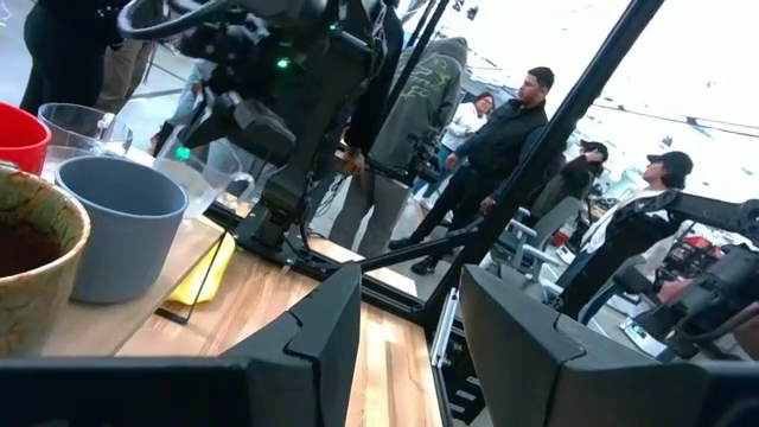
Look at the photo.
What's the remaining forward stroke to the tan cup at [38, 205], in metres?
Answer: 0.10 metres.
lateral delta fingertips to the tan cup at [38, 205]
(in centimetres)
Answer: Left 20 centimetres.
